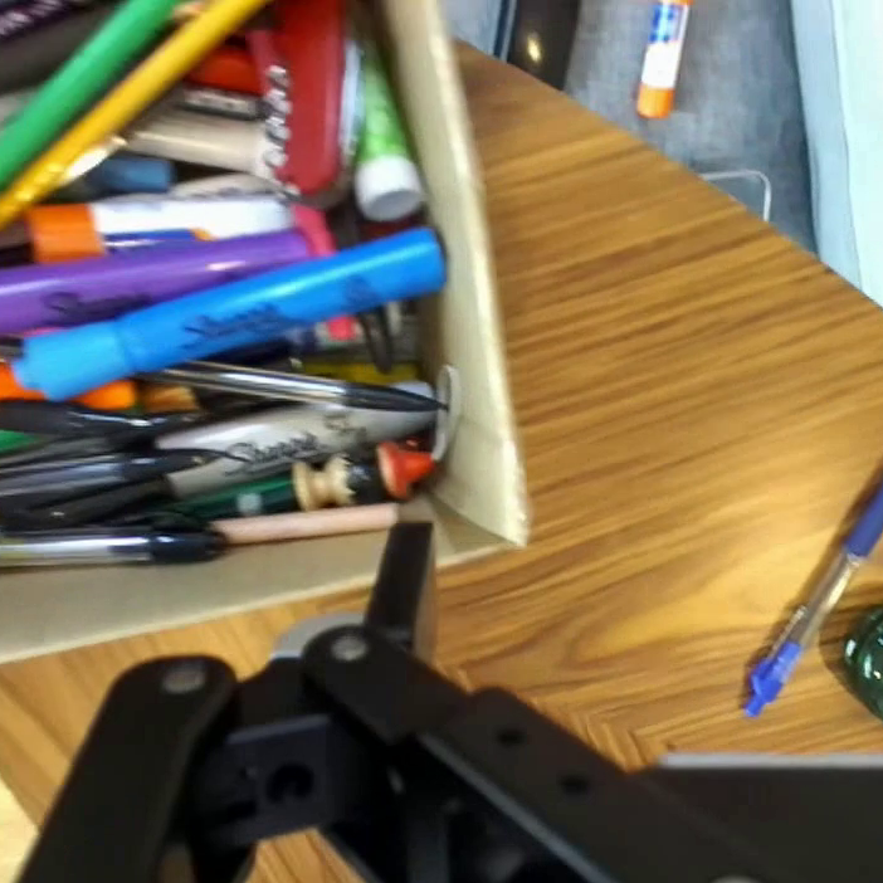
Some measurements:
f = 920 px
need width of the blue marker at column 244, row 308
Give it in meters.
0.018 m
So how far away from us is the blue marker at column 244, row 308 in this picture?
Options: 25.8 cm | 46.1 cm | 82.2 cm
25.8 cm
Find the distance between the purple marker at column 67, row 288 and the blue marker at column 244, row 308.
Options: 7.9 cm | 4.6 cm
4.6 cm
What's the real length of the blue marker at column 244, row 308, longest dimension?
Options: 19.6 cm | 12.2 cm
12.2 cm
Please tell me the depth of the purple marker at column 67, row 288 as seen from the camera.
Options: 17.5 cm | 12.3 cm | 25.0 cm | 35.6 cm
25.0 cm
